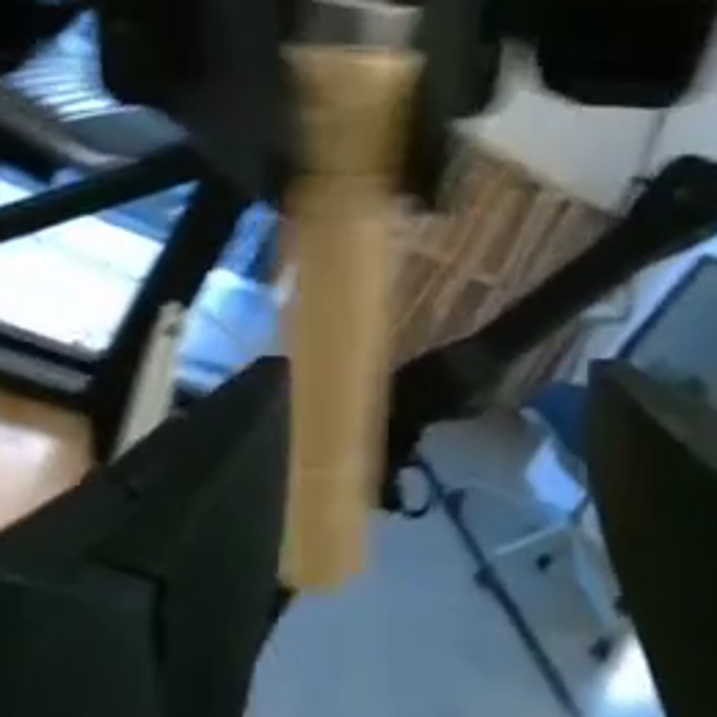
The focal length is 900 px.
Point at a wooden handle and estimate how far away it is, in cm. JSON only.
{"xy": [354, 81], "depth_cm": 11.8}
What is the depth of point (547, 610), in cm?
261.7
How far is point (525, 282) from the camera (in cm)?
381.5
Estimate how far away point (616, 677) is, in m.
2.51
